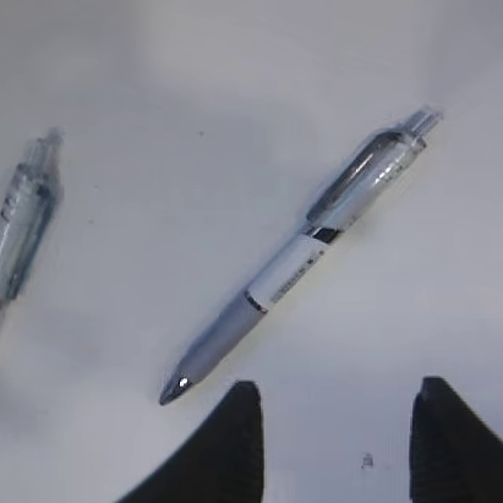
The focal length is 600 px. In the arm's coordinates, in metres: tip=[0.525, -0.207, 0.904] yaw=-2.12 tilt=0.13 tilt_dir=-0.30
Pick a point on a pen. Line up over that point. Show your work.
Pen: at (394, 147)
Going straight down, the gripper lands at: (337, 251)
Offset right in the picture: about 0.020 m
Offset up in the picture: about 0.039 m
Picture right, in the arm's axes = (cos(yaw), sin(yaw)) = (cos(-2.12), sin(-2.12)) = (-0.522, -0.853)
Picture up, in the arm's axes = (-sin(yaw), cos(yaw)) = (0.853, -0.522)
Move = offset right * picture right + offset up * picture up = 0.020 * (-0.522, -0.853) + 0.039 * (0.853, -0.522) = (0.023, -0.037) m
Target = tip + move = (0.525, -0.207) + (0.023, -0.037) = (0.548, -0.244) m
Length of the move = sqrt(0.023^2 + (-0.037)^2) = 0.044 m
Already lined up (within 0.02 m)? 0.044 >= 0.02, so no
